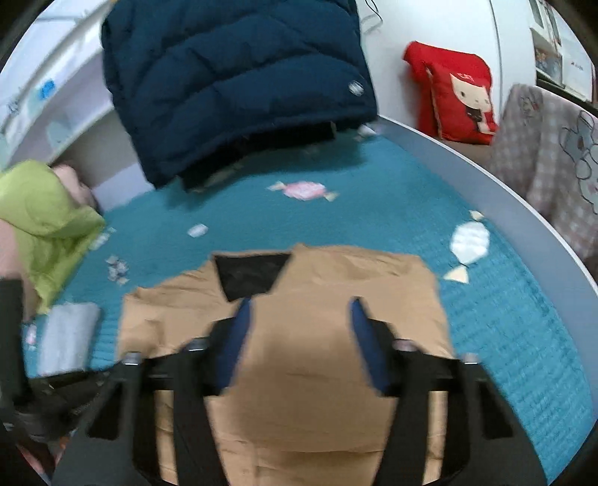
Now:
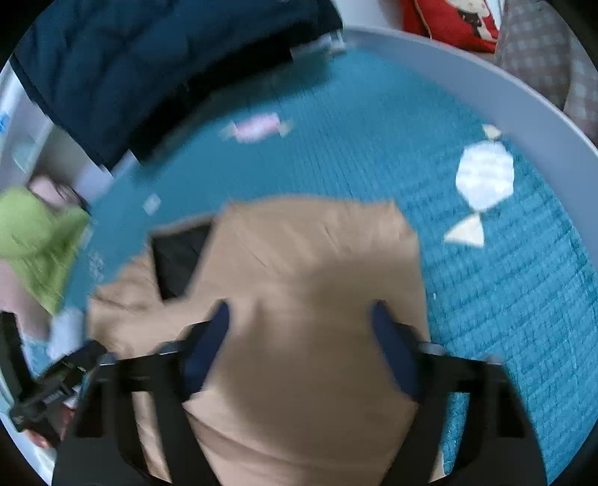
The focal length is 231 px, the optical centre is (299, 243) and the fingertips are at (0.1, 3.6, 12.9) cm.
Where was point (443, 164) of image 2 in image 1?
[443, 235]
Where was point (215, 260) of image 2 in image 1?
[286, 281]
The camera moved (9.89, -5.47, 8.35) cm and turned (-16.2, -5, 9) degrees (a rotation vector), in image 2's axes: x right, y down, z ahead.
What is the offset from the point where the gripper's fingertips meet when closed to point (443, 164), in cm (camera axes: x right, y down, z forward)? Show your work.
In image 1: (443, 235)
Lens distortion: too large to triangulate
Depth ≈ 19.4 cm
Right of the camera ≈ 14.9 cm
Down from the camera ≈ -8.1 cm
Offset = (right, down, depth) - fingertips = (14.9, -8.1, 19.4) - (0.1, 3.6, 12.9) = (14.8, -11.7, 6.5) cm
Between the fingers? no
